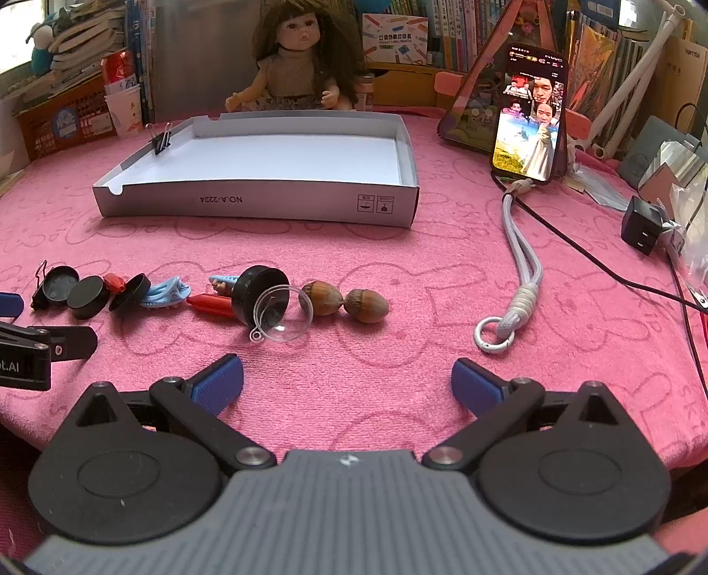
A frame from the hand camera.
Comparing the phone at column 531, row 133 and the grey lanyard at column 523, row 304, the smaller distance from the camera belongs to the grey lanyard.
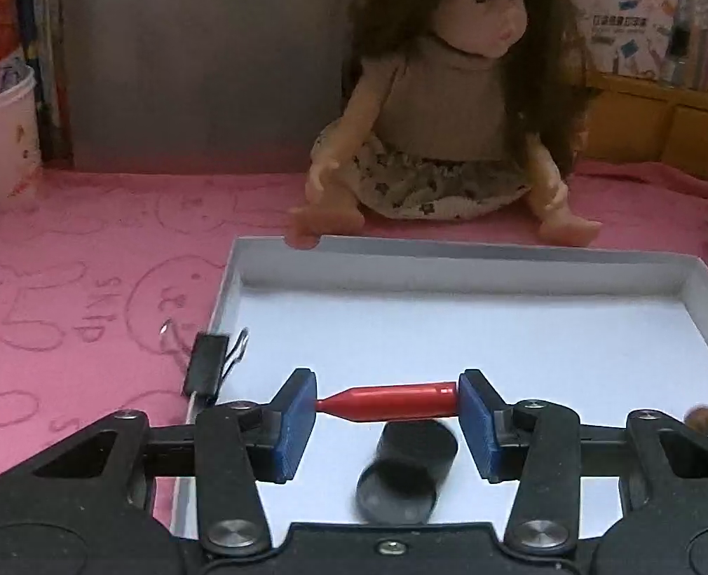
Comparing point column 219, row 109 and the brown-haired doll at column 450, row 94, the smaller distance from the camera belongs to the brown-haired doll at column 450, row 94.
